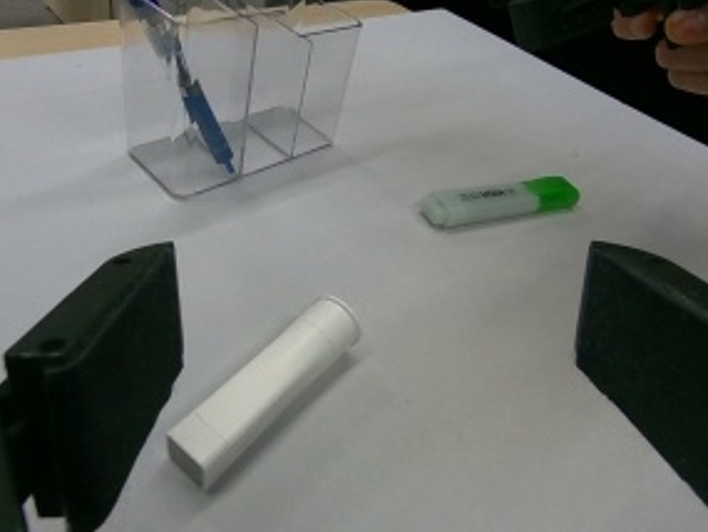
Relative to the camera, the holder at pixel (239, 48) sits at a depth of 265 mm.
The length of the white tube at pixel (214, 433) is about 88 mm.
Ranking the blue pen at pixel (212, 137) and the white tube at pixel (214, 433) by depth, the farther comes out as the blue pen.
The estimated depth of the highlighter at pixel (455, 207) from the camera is 327 mm.
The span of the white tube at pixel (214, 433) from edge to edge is 22 mm.
